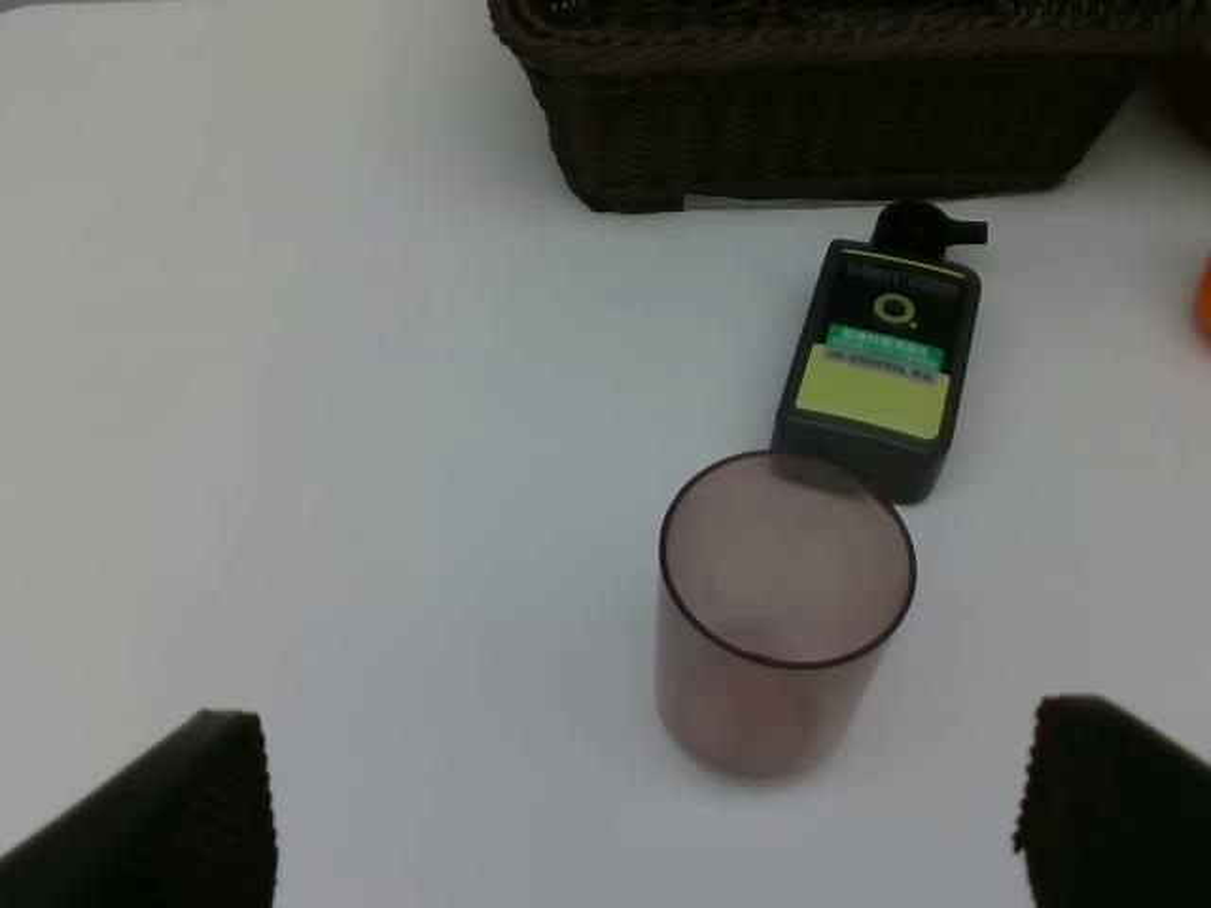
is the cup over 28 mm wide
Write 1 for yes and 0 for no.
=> 1
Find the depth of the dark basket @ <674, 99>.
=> Estimated at 474 mm.
